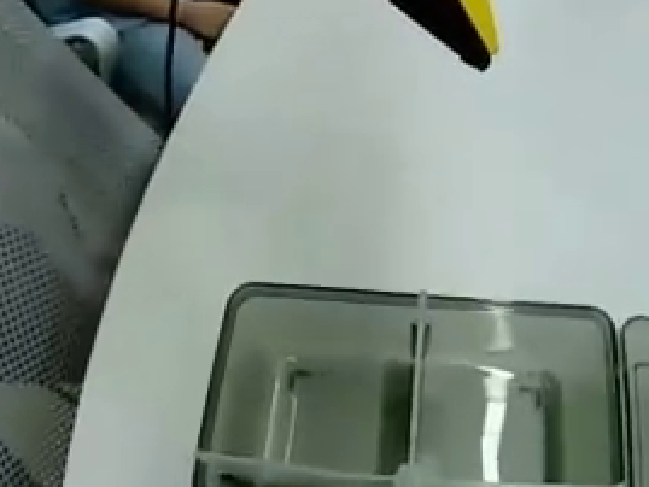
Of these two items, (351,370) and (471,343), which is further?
(351,370)

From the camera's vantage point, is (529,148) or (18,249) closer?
(18,249)

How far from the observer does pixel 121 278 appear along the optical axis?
0.218m

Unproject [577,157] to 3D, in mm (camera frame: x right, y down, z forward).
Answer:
(120, -46, 224)

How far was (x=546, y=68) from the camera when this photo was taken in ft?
0.868

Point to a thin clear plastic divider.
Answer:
(418,389)

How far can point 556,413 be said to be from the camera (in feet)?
0.511

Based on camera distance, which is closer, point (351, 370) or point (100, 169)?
point (351, 370)

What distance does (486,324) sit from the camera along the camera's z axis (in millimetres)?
144

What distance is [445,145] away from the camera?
0.772 ft

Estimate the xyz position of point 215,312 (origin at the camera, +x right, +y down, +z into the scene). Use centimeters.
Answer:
(-4.4, 2.6, 20.1)

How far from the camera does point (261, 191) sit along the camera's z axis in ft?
0.765

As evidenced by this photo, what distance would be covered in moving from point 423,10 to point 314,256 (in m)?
0.113

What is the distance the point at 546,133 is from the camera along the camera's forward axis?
23.4cm

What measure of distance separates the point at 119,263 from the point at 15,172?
0.067m

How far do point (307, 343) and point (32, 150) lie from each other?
6.24 inches

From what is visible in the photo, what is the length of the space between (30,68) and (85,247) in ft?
0.302

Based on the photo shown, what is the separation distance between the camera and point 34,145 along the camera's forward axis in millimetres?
209
